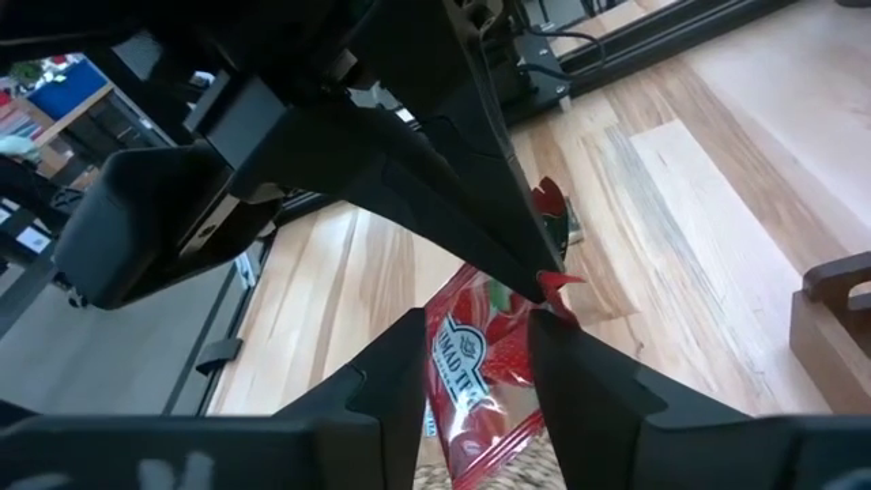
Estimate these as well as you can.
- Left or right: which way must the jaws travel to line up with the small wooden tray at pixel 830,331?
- right
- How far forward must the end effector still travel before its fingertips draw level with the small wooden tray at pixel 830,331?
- ~2.8 inches
